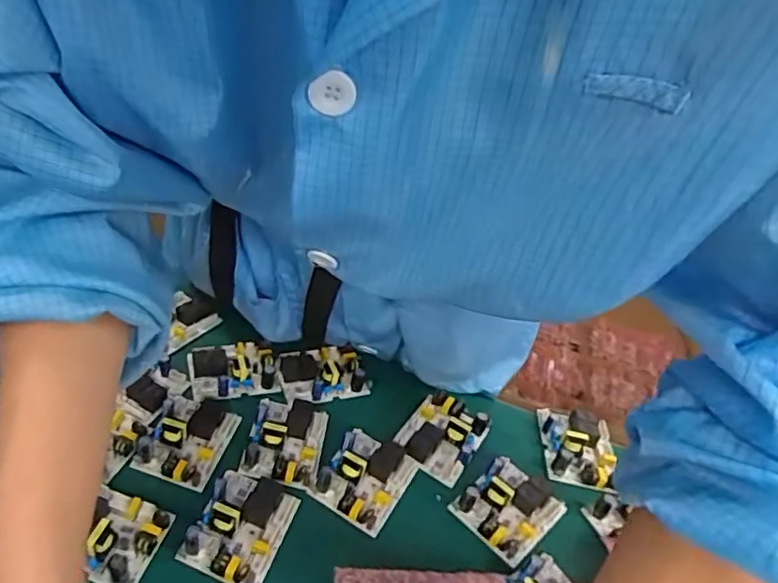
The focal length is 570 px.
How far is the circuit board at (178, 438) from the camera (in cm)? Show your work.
Opposite edges: (208, 400), (164, 480)
Actual size ≈ 7.6 cm
Apparent size = √((208 - 164)² + (480 - 400)²) = 91 px
Distance = focal length × actual size / apparent size = 570 × 7.6 / 91 = 47.6 cm
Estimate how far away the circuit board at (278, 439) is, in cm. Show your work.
Opposite edges: (302, 400), (279, 483)
Actual size ≈ 7.1 cm
Apparent size = √((302 - 279)² + (483 - 400)²) = 86 px
Distance = focal length × actual size / apparent size = 570 × 7.1 / 86 = 47.1 cm
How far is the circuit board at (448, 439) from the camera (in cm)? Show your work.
Opposite edges: (461, 401), (419, 468)
Actual size ≈ 7.0 cm
Apparent size = √((461 - 419)² + (468 - 401)²) = 79 px
Distance = focal length × actual size / apparent size = 570 × 7.0 / 79 = 50.5 cm
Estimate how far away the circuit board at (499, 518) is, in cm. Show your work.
Opposite edges: (475, 480), (541, 540)
Actual size ≈ 7.1 cm
Apparent size = √((541 - 475)² + (540 - 480)²) = 89 px
Distance = focal length × actual size / apparent size = 570 × 7.1 / 89 = 45.5 cm
